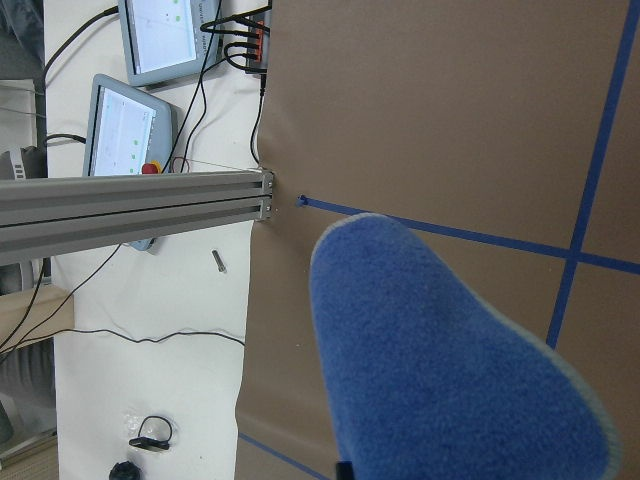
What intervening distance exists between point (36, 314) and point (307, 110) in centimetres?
85.3

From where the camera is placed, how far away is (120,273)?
1008mm

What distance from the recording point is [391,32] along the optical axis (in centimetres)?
52.1

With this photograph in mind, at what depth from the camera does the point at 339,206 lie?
0.589 meters

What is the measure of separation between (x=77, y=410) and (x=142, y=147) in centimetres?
75.2

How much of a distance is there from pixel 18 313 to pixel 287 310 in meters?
0.725

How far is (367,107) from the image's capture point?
54.9cm

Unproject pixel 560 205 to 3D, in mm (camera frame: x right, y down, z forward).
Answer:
(239, -33, 462)

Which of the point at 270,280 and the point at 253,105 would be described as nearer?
the point at 270,280

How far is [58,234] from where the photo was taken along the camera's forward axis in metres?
0.388

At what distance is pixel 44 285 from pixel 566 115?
3.878ft

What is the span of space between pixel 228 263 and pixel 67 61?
1.912 feet

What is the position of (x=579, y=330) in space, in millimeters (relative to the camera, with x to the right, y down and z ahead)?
(264, 94, 471)

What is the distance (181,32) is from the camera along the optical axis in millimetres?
778

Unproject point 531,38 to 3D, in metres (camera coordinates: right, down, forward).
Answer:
(0.206, -0.196, 0.453)

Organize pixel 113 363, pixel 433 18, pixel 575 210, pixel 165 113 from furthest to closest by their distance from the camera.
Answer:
pixel 113 363, pixel 165 113, pixel 433 18, pixel 575 210

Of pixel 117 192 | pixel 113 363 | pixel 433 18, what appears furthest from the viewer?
pixel 113 363

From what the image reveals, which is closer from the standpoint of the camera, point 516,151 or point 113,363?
point 516,151

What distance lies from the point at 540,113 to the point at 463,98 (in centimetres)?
7.9

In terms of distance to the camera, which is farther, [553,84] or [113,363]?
[113,363]

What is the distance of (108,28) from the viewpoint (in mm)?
903

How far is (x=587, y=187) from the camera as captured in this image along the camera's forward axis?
1.472 ft

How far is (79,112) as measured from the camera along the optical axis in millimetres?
990
